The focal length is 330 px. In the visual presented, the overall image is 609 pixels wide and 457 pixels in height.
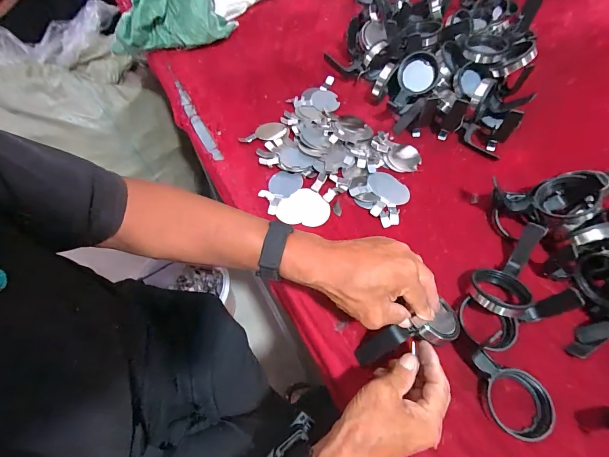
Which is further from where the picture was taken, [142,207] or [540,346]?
[540,346]

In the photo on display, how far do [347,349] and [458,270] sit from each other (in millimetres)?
201

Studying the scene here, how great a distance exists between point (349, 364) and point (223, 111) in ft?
1.647

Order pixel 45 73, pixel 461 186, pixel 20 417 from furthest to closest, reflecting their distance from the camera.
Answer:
pixel 45 73, pixel 461 186, pixel 20 417

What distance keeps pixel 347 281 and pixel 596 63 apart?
86.7 cm

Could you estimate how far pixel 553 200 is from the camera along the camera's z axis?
1.606 feet

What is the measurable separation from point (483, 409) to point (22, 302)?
0.512 metres

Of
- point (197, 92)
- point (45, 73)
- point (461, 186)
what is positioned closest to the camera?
point (461, 186)

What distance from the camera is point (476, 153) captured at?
584 millimetres

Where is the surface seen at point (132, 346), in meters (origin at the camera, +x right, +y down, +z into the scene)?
(-0.198, 0.137, 0.377)

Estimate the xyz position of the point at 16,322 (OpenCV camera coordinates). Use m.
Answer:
(-0.268, 0.087, 0.303)

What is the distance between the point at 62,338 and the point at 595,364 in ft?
2.047

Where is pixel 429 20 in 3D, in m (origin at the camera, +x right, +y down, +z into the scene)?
(0.280, -0.464, 0.728)

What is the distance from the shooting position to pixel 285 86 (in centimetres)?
68.3

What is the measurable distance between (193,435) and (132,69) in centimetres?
97.4

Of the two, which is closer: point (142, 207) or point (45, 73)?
point (142, 207)

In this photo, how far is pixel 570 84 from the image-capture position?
71.3cm

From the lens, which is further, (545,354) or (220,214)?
(545,354)

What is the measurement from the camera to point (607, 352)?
1.403 ft

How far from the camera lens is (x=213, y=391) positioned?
48.8 centimetres

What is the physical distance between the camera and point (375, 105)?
2.138 feet

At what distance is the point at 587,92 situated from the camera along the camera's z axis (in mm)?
708

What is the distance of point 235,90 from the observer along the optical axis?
0.678 meters
